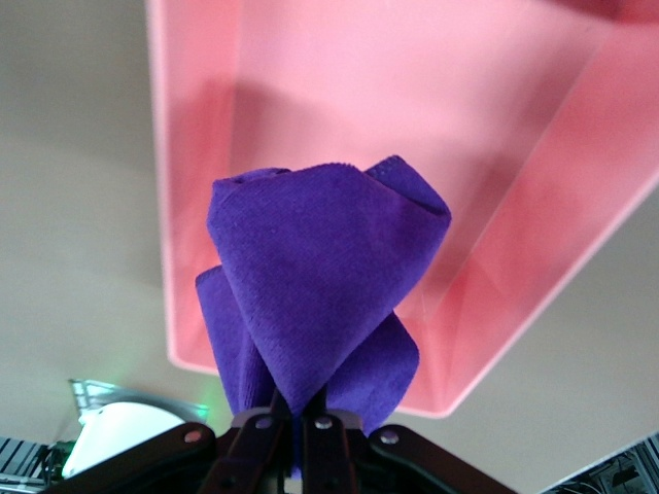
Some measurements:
Question: What's the range from the camera to the spot at pixel 434,357? (in inches) Format: JSON
Answer: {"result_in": 14.9}

Question: Report the depth value at the spot at pixel 591,210. (in inches) Format: JSON
Answer: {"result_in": 8.5}

Question: distance from the spot at pixel 591,210 to the spot at pixel 176,216? (in inches) Format: JSON
Answer: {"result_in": 9.4}

Question: Farther one, the spot at pixel 426,302 or the spot at pixel 176,216? Format: JSON
Answer: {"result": "spot at pixel 426,302"}

Question: Which of the spot at pixel 375,272 and the spot at pixel 513,153 is at the front, depth-wise? Format: JSON
Answer: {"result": "spot at pixel 375,272"}

Question: Could you estimate how far the spot at pixel 481,448 is from the camera? (in inches) Format: JSON
Answer: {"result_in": 23.0}

Question: How far is the spot at pixel 481,448 from the spot at pixel 426,302? (in inches) Format: JSON
Answer: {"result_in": 13.2}

